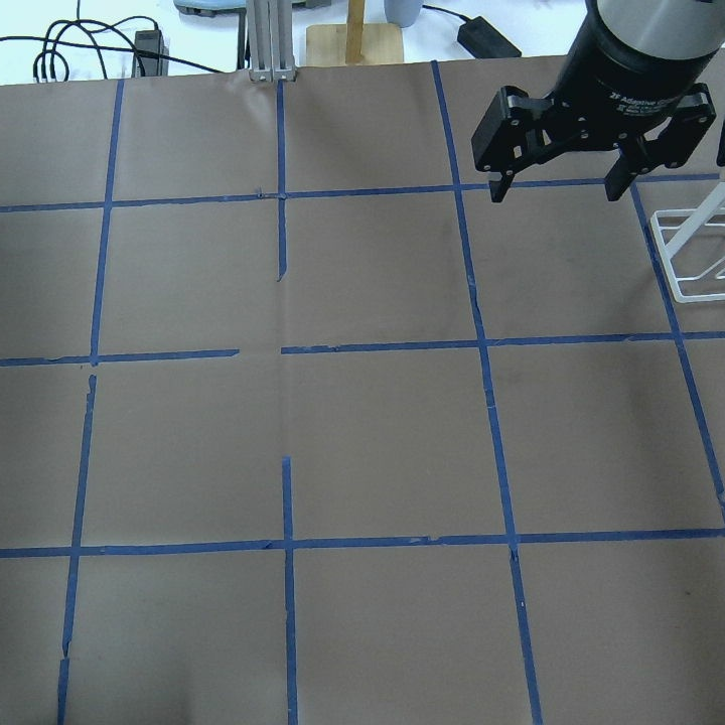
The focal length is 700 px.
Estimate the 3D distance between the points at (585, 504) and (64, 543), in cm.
58.8
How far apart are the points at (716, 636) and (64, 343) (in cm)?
80.6
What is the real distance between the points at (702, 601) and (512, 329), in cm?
35.7
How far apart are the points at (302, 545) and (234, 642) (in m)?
0.125
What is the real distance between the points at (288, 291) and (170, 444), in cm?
25.0
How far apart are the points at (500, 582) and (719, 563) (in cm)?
23.3
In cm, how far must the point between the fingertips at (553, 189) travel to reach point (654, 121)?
12.9
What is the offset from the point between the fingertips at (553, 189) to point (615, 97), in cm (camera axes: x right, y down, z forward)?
-2.1, -2.0, -14.3
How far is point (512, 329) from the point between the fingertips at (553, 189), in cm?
33.8
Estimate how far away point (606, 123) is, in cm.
43.6
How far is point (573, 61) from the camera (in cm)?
43.2
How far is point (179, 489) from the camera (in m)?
0.818
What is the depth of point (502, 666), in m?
0.722
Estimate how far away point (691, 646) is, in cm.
72.3
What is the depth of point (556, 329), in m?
0.875
